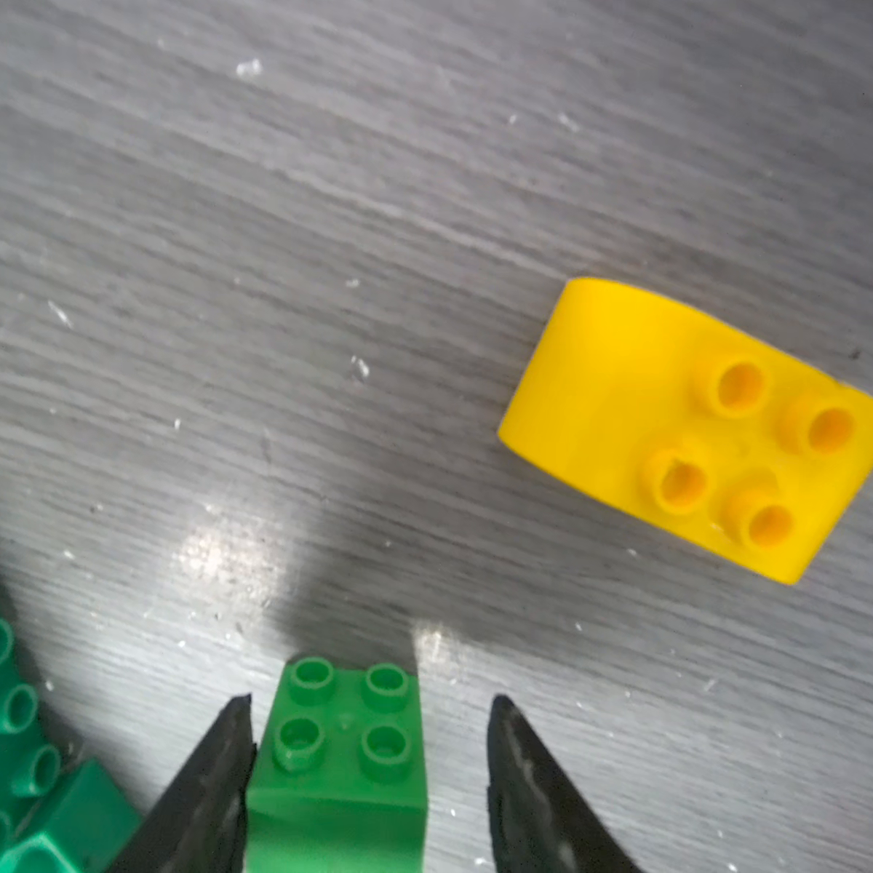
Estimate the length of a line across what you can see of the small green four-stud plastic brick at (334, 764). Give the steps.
Real span ~ 3.0 cm
Edge pixels: (254, 764), (425, 764)
Span in pixels = 425 - 254 = 171 px
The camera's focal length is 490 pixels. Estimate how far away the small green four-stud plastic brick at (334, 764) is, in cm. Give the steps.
Depth = focal length * real span / span in pixels = 490 * 3.0 / 171 = 8.6 cm
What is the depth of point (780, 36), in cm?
8.3
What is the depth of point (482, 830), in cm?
12.0
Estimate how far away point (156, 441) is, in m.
0.10
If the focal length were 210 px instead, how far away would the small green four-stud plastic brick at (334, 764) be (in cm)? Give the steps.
Depth = focal length * real span / span in pixels = 210 * 3.0 / 171 = 3.7 cm
